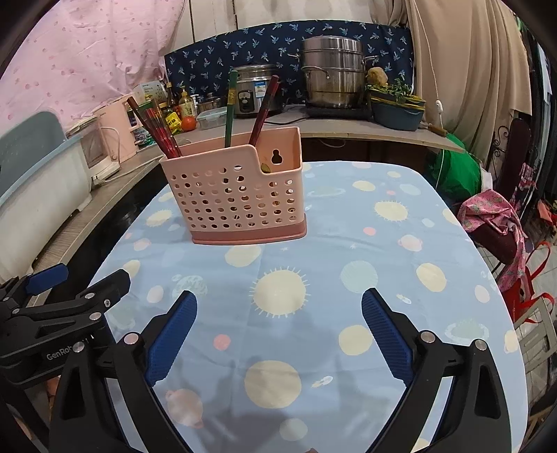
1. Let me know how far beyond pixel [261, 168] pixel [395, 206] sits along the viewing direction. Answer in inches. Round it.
4 in
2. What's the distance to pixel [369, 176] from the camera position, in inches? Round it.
17 in
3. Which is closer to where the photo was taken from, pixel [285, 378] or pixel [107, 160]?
pixel [285, 378]
